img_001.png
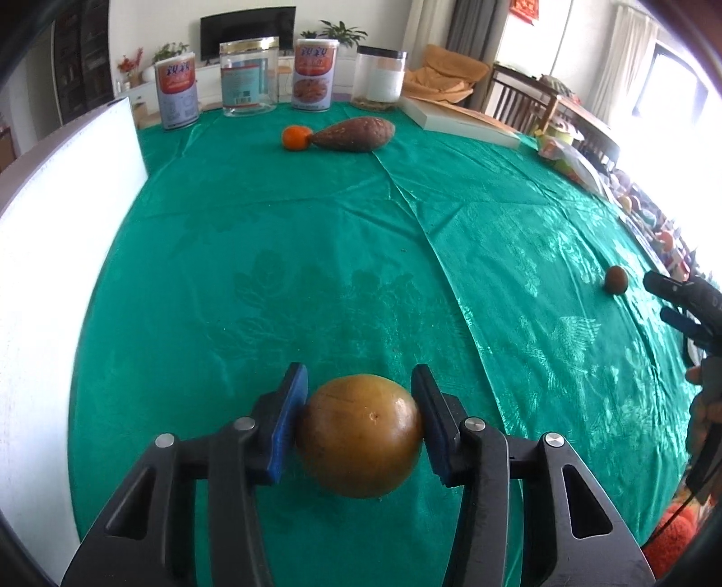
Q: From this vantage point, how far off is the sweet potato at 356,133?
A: 0.250 m
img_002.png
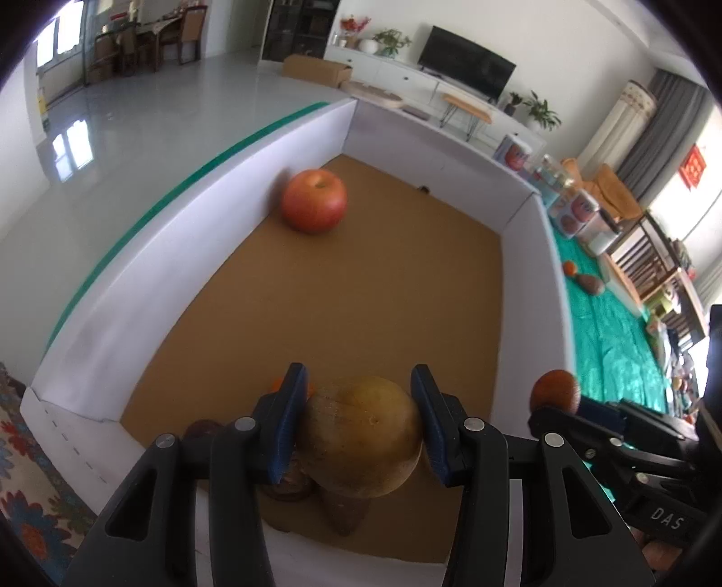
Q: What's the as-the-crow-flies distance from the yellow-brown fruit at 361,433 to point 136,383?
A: 0.191 m
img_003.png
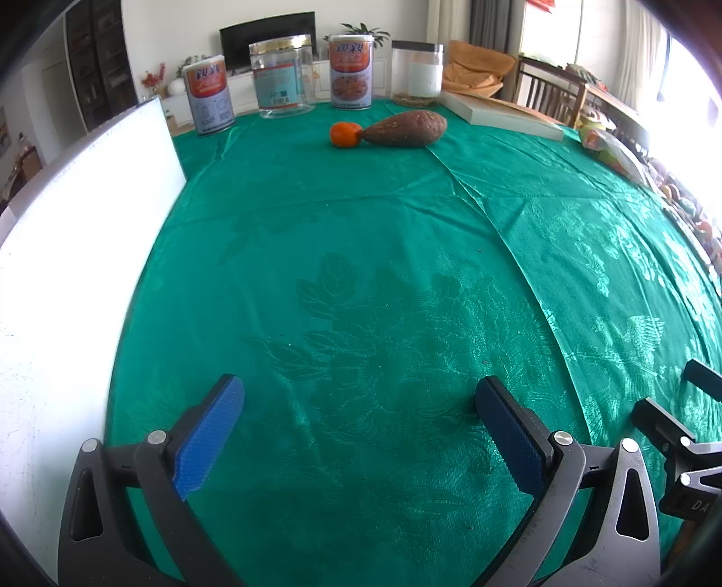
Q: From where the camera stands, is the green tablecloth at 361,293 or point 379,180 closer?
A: The green tablecloth at 361,293
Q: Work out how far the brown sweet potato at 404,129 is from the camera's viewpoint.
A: 0.230 m
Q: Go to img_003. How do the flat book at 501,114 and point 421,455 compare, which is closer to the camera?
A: Point 421,455
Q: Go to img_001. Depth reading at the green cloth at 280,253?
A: 0.175 m
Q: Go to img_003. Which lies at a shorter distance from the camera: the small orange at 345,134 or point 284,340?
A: Point 284,340
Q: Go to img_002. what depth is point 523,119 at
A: 1.967 m
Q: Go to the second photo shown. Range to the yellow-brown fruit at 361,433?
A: 0.078 m
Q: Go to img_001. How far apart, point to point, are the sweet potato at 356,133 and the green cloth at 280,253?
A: 0.165 m
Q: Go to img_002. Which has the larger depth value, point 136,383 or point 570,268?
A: Point 570,268
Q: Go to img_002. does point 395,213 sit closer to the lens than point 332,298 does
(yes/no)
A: No
